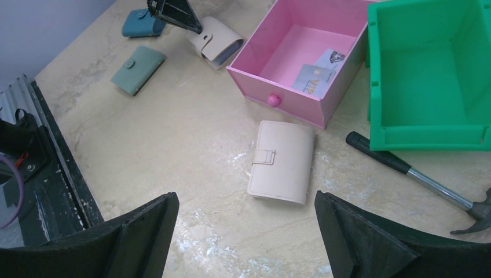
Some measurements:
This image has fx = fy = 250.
Relative to the hand, does the pale card holder seen at <282, 160> fall on the left or right? right
fingertips to the pale card holder seen at <282, 160>, forward component along the gripper's pointing direction only? Report lengths in millimeters. Number only. 140
In 3D, how far are the fingertips from the pink bin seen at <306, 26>? Report lengths in millimeters. Number only. 392
